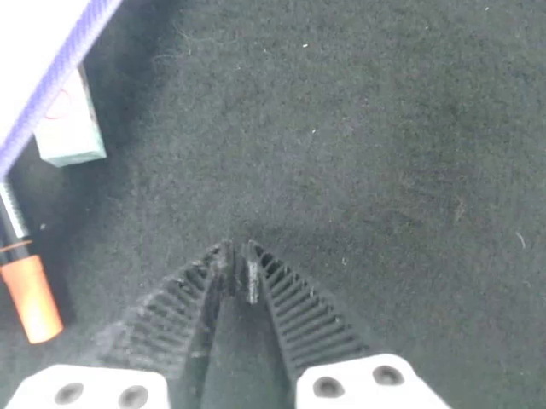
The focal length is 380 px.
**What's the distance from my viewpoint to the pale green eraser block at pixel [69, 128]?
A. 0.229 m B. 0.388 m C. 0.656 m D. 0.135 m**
D.

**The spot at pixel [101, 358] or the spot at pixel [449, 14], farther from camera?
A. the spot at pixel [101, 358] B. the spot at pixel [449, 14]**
B.

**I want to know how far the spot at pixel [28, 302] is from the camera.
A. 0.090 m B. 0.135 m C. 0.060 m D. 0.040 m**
B.

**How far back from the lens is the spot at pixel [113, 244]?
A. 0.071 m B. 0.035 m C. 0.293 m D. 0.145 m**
D.

